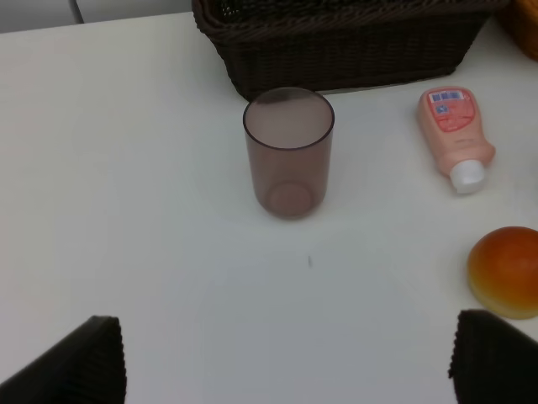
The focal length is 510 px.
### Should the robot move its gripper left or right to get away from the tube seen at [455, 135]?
left

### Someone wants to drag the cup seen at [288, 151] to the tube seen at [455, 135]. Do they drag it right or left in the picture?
right

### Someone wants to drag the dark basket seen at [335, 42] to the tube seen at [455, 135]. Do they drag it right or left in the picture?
right

